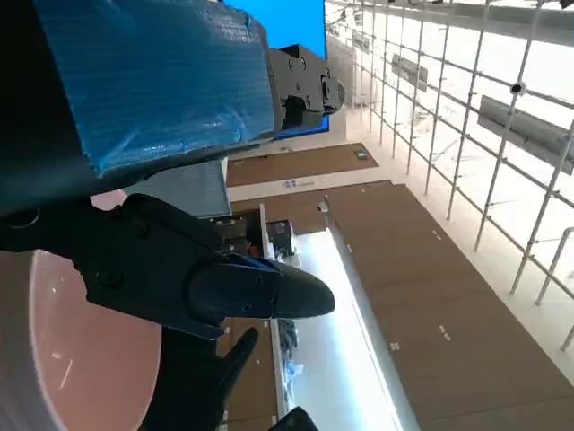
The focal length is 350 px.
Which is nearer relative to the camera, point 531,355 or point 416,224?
point 531,355

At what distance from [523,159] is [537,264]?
0.85m

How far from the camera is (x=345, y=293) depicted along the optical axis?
289.9 cm

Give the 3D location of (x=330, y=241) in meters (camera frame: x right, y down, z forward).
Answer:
(0.423, 0.230, 3.345)

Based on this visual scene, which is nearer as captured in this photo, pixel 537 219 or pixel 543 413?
pixel 543 413

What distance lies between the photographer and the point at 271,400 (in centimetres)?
205.0

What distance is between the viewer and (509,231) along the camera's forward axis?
3051 mm

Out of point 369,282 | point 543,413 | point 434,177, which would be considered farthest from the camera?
point 434,177

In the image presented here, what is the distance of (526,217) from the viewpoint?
2.87 metres

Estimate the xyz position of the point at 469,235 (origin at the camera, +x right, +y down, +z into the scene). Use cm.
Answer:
(174.6, 17.1, 332.5)

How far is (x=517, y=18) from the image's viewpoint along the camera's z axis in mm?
2661

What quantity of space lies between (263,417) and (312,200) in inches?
90.15

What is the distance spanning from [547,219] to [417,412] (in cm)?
182.9

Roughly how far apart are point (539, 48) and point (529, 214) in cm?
126.3

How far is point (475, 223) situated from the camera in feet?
11.00

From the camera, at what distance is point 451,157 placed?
12.197 feet

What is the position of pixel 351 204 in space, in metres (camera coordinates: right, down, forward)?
(0.655, -0.135, 3.537)

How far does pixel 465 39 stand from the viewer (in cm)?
331.6

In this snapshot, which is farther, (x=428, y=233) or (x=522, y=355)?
(x=428, y=233)

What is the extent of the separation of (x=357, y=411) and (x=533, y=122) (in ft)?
8.16

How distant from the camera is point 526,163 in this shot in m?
2.82

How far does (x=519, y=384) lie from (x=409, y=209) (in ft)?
5.80

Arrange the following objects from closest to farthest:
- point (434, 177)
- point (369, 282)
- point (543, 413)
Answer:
point (543, 413)
point (369, 282)
point (434, 177)
